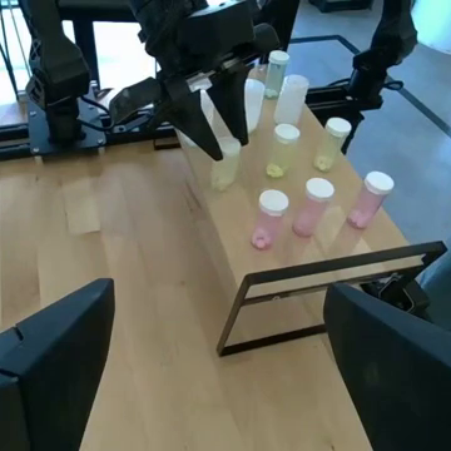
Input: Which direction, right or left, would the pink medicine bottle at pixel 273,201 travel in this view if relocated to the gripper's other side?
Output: Left.
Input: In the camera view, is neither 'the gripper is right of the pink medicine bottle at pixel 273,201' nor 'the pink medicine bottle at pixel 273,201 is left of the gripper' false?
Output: No.
